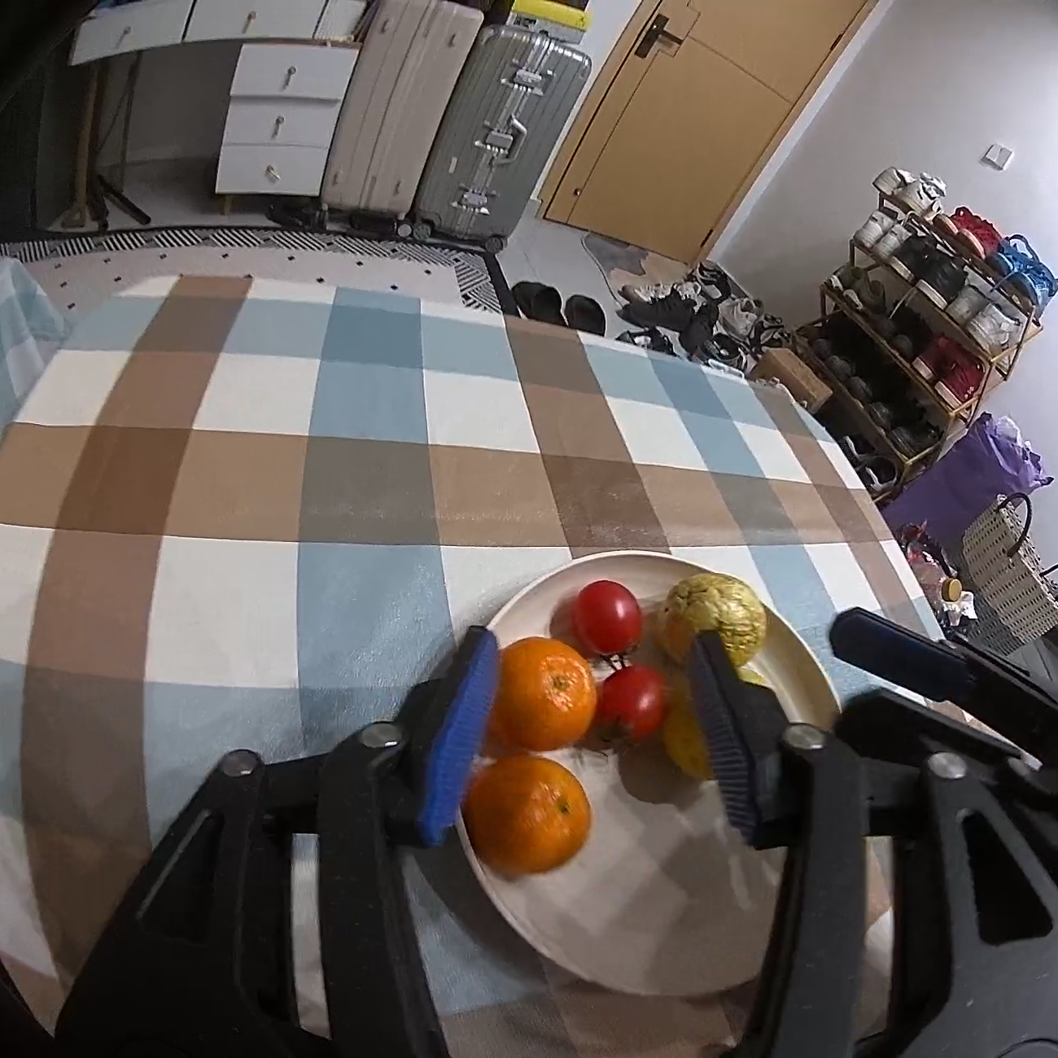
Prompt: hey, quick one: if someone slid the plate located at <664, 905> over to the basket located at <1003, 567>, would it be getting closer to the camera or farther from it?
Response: farther

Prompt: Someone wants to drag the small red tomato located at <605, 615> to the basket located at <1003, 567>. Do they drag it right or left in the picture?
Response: right

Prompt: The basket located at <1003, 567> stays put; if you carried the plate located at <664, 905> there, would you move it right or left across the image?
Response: right

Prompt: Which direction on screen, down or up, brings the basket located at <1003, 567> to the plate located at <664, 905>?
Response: down

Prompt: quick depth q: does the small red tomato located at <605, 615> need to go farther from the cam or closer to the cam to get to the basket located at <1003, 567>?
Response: farther

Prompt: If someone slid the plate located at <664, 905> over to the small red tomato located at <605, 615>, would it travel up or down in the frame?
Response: up

